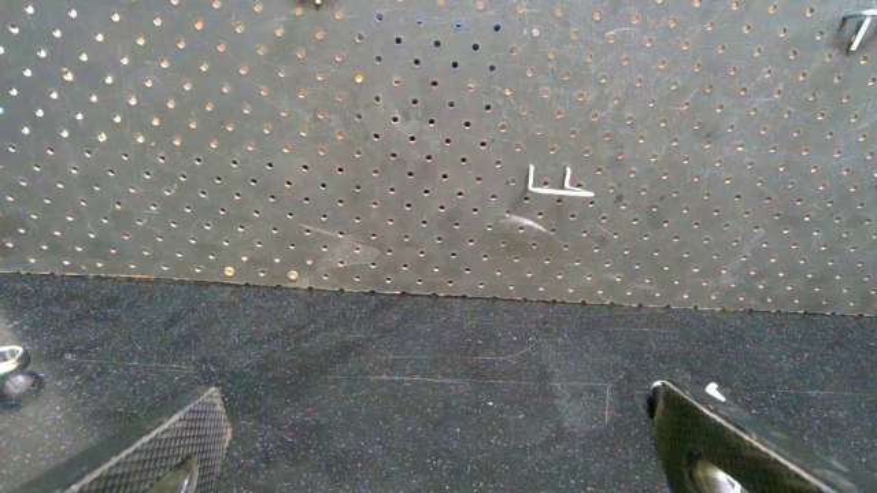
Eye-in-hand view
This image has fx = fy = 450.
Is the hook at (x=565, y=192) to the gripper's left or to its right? right
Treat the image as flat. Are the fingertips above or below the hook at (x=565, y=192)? below
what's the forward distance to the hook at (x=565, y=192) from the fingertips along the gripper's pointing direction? approx. 25.9 centimetres
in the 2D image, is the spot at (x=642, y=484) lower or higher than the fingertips lower
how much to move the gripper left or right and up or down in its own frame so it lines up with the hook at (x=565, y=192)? right 8.8 centimetres, then down 4.0 centimetres
